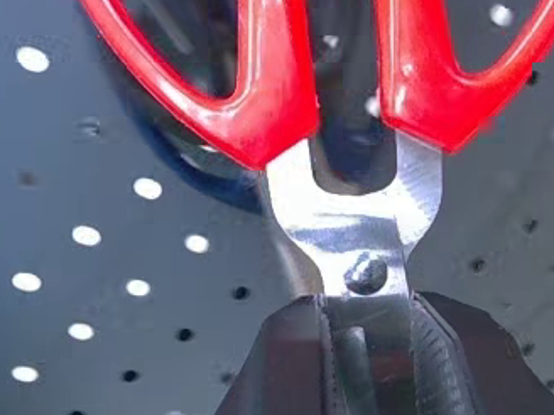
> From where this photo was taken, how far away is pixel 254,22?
roughly 88 millimeters
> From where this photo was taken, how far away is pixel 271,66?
roughly 89 millimeters
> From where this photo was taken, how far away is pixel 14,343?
roughly 215 millimeters
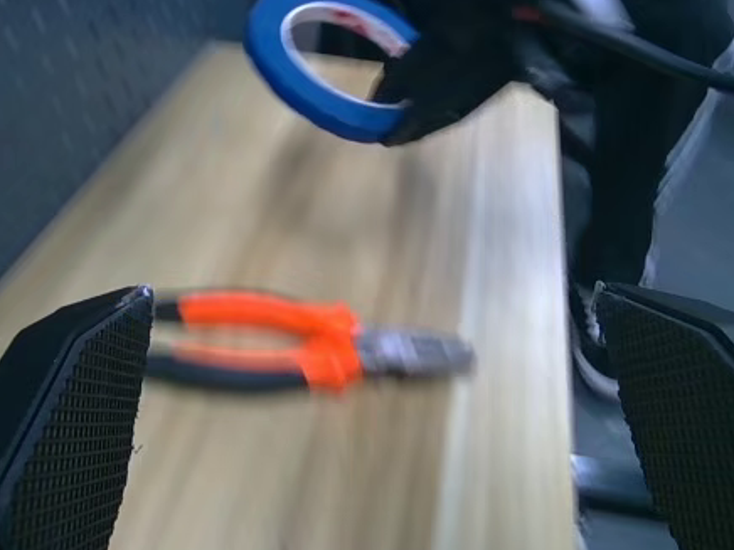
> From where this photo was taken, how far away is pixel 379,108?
roughly 319 millimeters
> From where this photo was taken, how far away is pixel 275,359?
roughly 294 millimeters
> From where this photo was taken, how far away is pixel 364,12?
roughly 380 millimeters
